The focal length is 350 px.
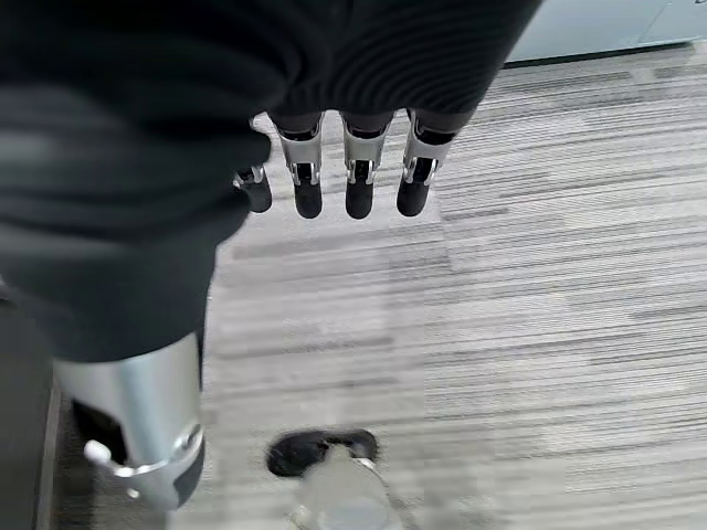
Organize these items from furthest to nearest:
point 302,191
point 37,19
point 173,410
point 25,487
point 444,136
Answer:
1. point 25,487
2. point 302,191
3. point 444,136
4. point 173,410
5. point 37,19

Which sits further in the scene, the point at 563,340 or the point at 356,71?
the point at 563,340

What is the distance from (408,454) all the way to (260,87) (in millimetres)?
607

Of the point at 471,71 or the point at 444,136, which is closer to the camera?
the point at 471,71

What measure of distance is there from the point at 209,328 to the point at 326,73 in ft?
2.15

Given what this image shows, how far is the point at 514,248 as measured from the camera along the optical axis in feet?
2.11

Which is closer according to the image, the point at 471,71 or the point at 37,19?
the point at 37,19

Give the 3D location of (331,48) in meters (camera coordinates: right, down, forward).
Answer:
(-0.001, -0.048, 0.072)

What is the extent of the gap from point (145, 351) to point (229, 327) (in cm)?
63.7

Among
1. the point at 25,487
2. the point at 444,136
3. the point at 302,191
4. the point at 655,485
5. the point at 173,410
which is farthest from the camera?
the point at 655,485

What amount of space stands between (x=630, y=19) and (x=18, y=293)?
98.8 centimetres

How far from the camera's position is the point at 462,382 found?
1.921 ft

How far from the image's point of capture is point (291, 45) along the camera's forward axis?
0.06 metres

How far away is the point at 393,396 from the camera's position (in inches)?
23.31

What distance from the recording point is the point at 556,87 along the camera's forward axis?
2.397 feet

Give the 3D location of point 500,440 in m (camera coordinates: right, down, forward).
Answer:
(0.263, 0.251, 0.554)

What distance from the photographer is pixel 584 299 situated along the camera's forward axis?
1.972 ft

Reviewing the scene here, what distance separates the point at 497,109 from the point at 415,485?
0.74 meters

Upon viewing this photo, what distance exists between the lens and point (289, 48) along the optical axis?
0.06m

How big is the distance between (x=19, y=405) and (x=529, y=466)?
26.53 inches

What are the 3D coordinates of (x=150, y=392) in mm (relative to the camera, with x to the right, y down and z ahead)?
(-34, 20, 64)

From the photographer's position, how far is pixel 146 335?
58mm

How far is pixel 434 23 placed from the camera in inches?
2.69
